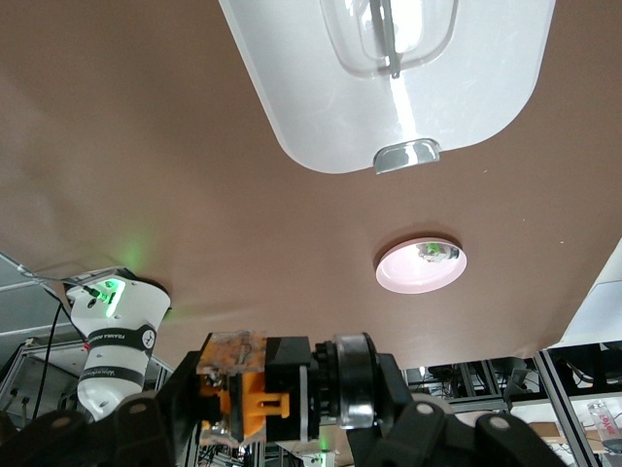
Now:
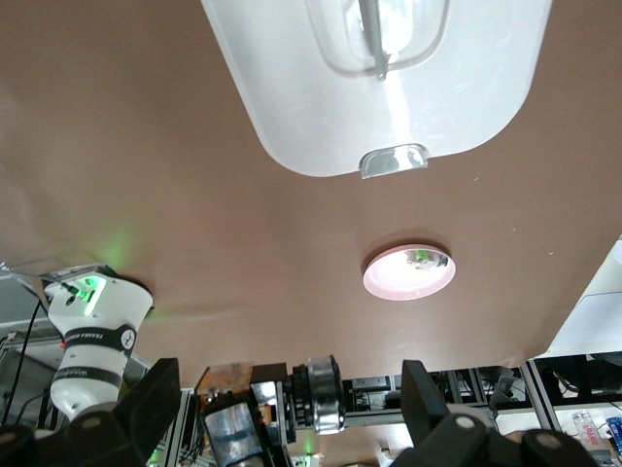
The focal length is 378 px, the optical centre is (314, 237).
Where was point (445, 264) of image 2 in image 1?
[456, 256]
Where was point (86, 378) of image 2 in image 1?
[113, 378]
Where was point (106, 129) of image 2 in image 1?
[125, 135]
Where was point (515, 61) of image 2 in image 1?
[523, 55]
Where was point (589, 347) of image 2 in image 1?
[603, 336]
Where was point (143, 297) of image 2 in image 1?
[161, 297]
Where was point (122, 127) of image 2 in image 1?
[140, 133]
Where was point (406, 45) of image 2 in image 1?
[417, 44]
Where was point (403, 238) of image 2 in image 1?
[415, 232]
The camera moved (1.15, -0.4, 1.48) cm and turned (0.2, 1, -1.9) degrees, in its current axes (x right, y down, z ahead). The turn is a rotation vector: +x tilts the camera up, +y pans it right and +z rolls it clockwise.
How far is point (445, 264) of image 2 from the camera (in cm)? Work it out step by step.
Match in image 1: (456, 256)
Lens distortion: small
With the camera's turn undone = (456, 256) rotated by (-0.2, -1, 1.9) degrees = (448, 262)
Parallax in x = 448 - 445 = 3 px, too small to triangulate
Depth: about 73.8 cm
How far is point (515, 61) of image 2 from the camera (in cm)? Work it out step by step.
Match in image 1: (523, 55)
Lens distortion: small
With the camera's turn undone = (523, 55) rotated by (-0.2, -1, 1.9) degrees = (520, 65)
Parallax in x = 520 - 515 = 5 px, too small to triangulate
Depth: about 28.8 cm
